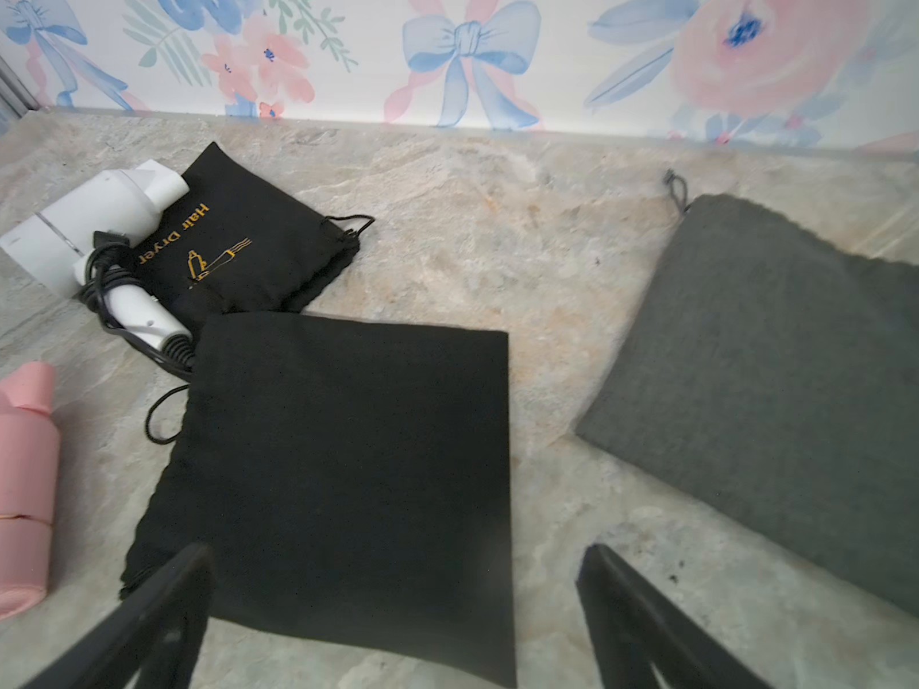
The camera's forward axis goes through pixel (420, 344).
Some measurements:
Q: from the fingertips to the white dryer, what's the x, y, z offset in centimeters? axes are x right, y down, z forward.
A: (-30.9, -15.7, 28.0)
